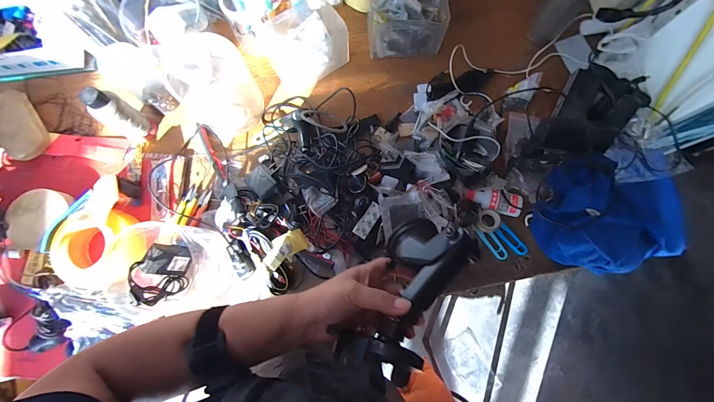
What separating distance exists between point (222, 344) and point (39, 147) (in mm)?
571

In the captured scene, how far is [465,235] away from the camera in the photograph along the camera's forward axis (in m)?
0.311

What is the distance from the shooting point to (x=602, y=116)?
57.3cm

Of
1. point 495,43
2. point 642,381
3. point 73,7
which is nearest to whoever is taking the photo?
point 73,7

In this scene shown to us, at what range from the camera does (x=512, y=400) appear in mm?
1155

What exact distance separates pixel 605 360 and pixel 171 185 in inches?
59.61

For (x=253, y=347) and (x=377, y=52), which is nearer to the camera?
(x=253, y=347)

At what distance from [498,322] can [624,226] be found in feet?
2.734

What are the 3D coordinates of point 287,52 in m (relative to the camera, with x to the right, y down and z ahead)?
(-0.129, -0.273, 0.595)

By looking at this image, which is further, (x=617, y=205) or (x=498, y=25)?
(x=498, y=25)

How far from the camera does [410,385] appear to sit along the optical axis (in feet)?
2.786

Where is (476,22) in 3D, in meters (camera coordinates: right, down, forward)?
(0.242, -0.361, 0.654)

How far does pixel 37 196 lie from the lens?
539mm

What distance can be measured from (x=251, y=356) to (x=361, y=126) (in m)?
0.420

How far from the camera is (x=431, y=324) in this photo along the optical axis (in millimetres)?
1212

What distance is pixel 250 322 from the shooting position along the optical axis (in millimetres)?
315

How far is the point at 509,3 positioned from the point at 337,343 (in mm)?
719

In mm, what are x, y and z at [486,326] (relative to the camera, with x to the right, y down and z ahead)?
(487, 473, 1211)

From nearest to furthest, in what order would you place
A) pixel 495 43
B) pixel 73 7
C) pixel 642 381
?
1. pixel 73 7
2. pixel 495 43
3. pixel 642 381

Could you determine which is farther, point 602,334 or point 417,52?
point 602,334

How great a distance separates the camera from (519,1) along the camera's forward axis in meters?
0.656

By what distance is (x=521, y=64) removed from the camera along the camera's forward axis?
2.090 ft

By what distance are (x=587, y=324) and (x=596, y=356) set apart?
11.4 cm
